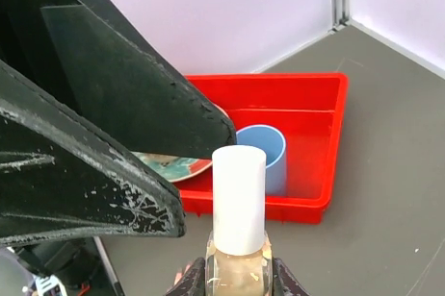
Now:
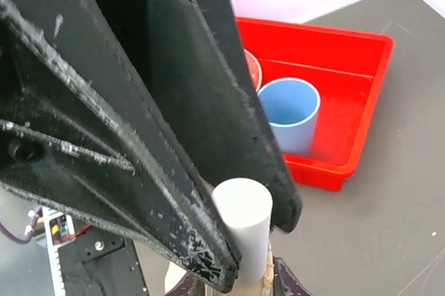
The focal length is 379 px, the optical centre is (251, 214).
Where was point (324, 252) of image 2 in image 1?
[313, 284]
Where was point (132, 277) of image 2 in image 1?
out of view
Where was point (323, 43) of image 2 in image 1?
[283, 88]
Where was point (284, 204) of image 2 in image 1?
moved
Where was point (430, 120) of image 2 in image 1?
[394, 143]
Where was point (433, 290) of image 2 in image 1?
out of view
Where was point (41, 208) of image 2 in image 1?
[34, 282]
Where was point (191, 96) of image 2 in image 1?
moved
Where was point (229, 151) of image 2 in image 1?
moved
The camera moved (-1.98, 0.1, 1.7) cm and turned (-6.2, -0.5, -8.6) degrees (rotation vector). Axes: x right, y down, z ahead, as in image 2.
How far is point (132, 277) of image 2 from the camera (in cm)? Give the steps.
Match in image 1: out of view, so can't triangulate
Depth by eye ≈ 55.1 cm
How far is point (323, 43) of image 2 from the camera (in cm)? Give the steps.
Match in image 1: (283, 88)
Lens distortion: small
Without the rotation = (283, 88) rotated by (6.2, 0.5, 8.6) degrees = (310, 47)
Parallax in x = 310 − 323 = -13 px
Pixels from centre = 310 − 251 = 59 px
Depth = (focal length × move right − pixels from centre × move ahead) ÷ parallax = (379 × (-1.98) − 59 × 1.7) ÷ (-13) = (-750.42 − 100.3) ÷ (-13) = -850.72 ÷ (-13) = 65.4 cm
